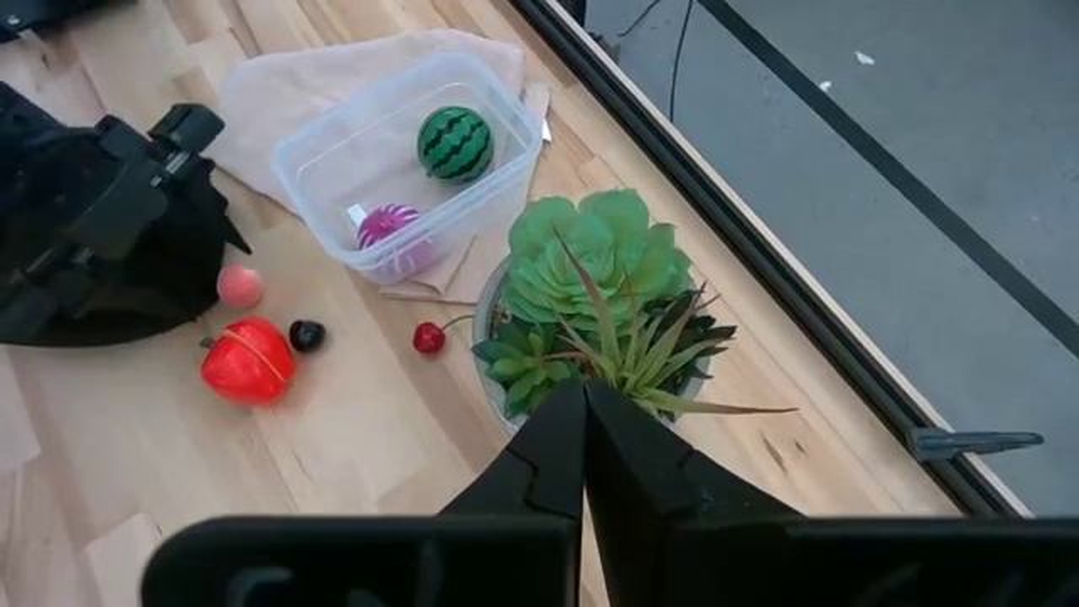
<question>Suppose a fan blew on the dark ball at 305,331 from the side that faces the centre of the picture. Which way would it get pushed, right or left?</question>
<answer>Left</answer>
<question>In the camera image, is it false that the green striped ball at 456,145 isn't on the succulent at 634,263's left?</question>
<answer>Yes</answer>
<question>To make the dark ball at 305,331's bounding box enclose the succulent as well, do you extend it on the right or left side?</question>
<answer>Right</answer>
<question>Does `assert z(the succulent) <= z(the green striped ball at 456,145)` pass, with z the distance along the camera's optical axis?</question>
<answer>Yes</answer>
